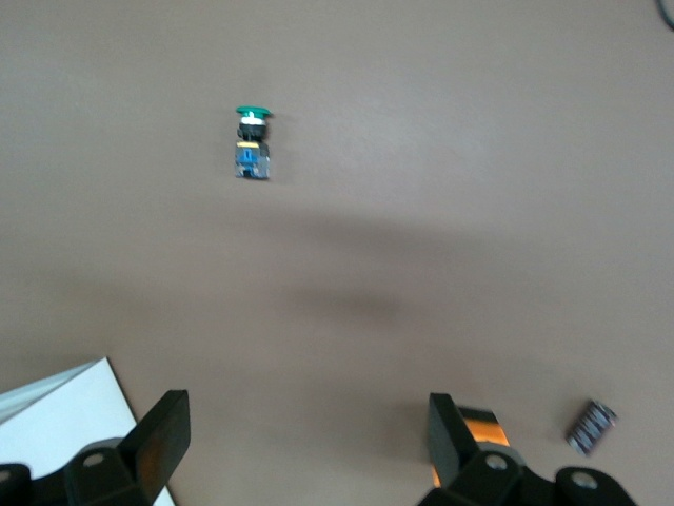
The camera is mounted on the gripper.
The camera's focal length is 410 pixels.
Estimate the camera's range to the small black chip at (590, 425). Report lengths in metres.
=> Approximately 0.491 m.
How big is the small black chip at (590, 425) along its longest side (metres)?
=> 0.066 m.
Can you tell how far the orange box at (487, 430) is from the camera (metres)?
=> That's 0.483 m.
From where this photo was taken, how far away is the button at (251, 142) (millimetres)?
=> The camera is 456 mm from the button at (251, 142).
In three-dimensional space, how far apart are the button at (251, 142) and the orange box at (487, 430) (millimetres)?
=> It's about 434 mm.
